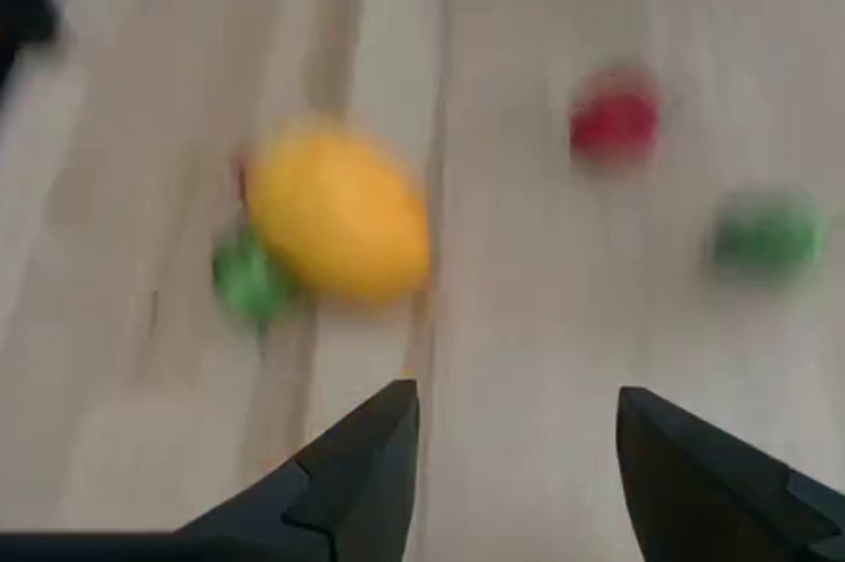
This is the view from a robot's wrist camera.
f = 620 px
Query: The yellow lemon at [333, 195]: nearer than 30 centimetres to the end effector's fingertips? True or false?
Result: true
